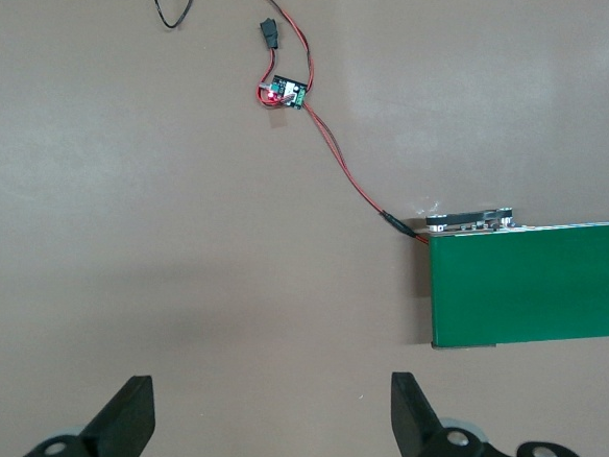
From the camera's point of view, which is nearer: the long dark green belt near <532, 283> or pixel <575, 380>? long dark green belt near <532, 283>
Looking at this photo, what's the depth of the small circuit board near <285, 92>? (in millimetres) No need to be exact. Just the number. 561
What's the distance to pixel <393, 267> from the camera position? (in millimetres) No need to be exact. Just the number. 595
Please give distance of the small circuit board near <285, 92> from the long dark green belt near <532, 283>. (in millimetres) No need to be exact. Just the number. 415
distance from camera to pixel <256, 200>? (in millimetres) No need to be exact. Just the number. 589
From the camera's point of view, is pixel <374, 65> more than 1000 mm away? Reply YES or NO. NO
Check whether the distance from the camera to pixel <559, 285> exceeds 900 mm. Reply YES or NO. NO
